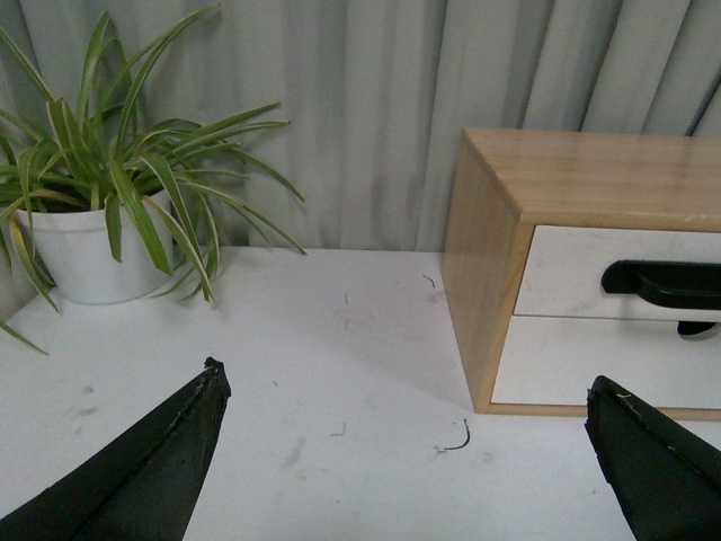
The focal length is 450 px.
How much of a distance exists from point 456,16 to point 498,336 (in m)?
0.38

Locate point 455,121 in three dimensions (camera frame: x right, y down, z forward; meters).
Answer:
(0.123, -0.202, 0.582)

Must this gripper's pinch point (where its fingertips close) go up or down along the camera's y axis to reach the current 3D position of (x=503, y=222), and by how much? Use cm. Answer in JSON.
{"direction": "up", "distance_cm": 6.5}

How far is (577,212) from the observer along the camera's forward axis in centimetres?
32.1

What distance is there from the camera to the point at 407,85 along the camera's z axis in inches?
22.45

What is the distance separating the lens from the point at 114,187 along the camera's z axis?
506 mm

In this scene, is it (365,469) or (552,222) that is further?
(365,469)

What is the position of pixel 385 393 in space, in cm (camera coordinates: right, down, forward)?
(2.5, 11.7, 45.3)

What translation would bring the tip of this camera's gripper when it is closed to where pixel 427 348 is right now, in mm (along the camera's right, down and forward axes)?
(68, 61, 415)

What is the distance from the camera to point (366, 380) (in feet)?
1.54

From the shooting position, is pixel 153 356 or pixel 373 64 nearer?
pixel 153 356

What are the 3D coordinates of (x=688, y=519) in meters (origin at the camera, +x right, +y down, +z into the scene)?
(0.054, 0.040, 0.073)

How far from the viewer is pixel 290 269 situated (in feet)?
2.15

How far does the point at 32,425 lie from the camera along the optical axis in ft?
1.32

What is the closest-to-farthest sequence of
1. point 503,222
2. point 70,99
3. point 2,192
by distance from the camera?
point 503,222
point 2,192
point 70,99

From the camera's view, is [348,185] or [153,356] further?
[348,185]

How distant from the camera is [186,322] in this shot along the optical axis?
1.763 feet

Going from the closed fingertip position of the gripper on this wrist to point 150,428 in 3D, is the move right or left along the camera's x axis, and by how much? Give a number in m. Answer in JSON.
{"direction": "left", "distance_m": 0.045}

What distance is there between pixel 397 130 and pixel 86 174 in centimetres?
38.7

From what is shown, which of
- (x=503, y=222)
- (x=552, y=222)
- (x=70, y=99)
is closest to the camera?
(x=552, y=222)

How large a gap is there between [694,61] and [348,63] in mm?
412

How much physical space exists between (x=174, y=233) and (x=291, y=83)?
0.815ft

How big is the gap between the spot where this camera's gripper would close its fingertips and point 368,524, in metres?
0.28

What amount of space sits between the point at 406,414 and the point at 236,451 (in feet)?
0.52

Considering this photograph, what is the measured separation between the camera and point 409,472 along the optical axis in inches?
14.75

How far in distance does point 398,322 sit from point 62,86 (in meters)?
0.52

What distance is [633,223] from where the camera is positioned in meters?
0.32
